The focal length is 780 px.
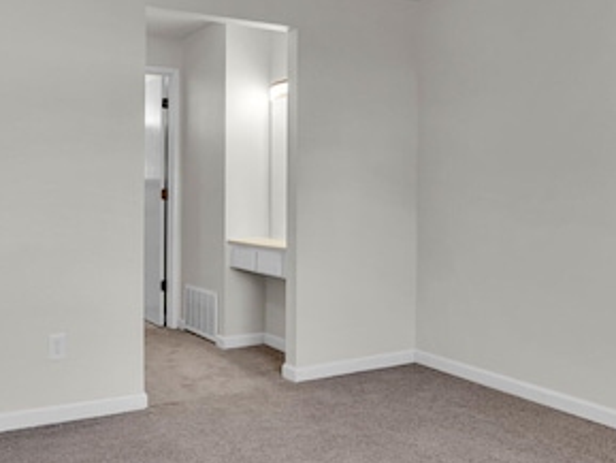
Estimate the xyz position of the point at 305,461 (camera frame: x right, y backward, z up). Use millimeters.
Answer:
(-1, -3355, -956)

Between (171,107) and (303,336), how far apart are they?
2.52m

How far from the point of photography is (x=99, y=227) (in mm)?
4048

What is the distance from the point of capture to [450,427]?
3.76 meters

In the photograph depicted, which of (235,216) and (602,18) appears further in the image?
(235,216)

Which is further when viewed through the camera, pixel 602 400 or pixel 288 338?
pixel 288 338

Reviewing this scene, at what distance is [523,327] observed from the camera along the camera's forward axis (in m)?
4.20

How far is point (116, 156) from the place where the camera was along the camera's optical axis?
407 cm

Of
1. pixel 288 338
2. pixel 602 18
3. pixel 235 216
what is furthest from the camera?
pixel 235 216

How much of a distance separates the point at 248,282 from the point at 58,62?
7.47 feet

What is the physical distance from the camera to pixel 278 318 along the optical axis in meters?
5.59

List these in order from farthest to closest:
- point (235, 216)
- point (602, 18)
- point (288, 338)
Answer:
point (235, 216)
point (288, 338)
point (602, 18)

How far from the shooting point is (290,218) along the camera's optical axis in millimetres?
4627

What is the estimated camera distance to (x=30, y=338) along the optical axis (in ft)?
12.9

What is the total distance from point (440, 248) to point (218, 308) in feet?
5.72

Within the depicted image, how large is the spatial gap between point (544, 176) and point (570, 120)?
1.09 feet

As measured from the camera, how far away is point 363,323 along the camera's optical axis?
15.9ft

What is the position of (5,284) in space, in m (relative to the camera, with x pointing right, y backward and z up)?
(-1.42, -3.85, -0.24)

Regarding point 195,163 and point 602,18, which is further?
point 195,163

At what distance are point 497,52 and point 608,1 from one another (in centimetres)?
79

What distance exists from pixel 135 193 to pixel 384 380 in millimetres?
1785

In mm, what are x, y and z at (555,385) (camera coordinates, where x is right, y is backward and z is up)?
(1277, -4009, -787)

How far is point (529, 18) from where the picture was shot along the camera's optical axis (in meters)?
4.06
